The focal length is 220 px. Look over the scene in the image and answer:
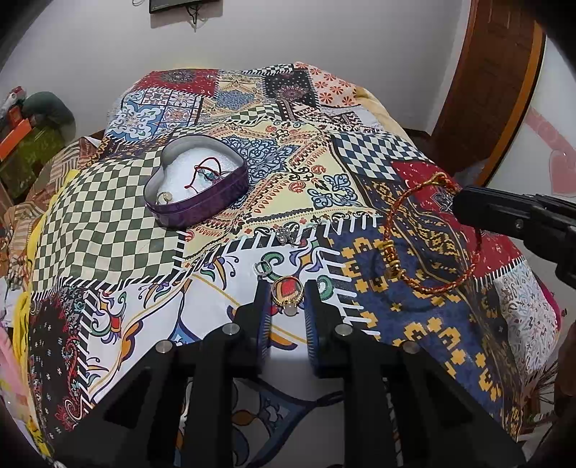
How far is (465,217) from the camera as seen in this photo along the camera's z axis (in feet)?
0.280

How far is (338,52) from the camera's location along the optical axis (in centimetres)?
105.5

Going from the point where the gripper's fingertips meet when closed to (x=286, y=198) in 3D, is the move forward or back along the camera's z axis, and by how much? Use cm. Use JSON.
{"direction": "forward", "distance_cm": 3.8}

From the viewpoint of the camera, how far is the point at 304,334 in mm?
103

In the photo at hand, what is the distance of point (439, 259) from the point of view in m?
0.137

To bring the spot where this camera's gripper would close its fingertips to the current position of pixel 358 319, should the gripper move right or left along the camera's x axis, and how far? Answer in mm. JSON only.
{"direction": "right", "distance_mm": 38}

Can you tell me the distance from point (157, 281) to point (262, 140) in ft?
0.680

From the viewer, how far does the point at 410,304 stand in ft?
0.357

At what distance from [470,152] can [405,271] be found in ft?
6.249

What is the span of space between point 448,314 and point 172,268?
192mm

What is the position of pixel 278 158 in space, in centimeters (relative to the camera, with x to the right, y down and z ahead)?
(-1.1, -8.0, 23.2)

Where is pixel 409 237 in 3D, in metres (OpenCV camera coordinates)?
(0.093, 0.004, 0.153)

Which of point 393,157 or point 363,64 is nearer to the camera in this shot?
point 393,157

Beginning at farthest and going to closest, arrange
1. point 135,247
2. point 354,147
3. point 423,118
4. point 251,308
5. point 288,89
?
1. point 423,118
2. point 288,89
3. point 354,147
4. point 135,247
5. point 251,308

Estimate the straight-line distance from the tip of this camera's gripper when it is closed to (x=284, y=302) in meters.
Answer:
0.013

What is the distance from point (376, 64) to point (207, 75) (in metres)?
1.309

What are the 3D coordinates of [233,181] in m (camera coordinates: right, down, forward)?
(-0.048, -0.044, 0.187)

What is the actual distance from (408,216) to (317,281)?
0.392ft

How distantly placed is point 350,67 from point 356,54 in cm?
11.4

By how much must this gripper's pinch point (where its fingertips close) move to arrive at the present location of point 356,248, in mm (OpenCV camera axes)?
(46, -24, 13)

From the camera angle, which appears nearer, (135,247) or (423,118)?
(135,247)

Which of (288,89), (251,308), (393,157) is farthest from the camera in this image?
(288,89)

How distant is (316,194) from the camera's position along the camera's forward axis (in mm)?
179

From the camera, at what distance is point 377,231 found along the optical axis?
0.502 feet

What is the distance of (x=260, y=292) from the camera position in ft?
0.345

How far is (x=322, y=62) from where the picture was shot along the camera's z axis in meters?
1.106

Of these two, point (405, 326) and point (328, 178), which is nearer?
point (405, 326)
